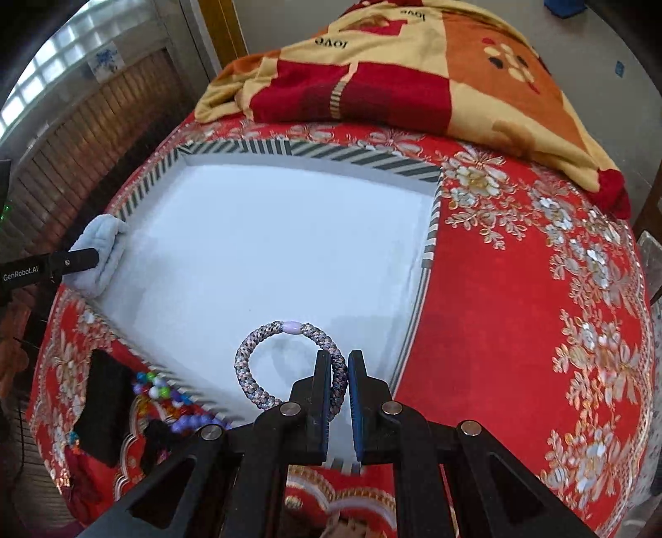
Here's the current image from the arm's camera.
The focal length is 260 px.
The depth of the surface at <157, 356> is 17.3 cm.
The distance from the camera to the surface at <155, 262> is 21.5 cm.
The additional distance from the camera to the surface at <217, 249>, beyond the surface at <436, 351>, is 5.0 cm.
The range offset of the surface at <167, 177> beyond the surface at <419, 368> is 10.6 cm.
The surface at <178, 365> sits 16.8 cm from the camera.
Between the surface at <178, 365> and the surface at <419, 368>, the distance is 17.8 cm.
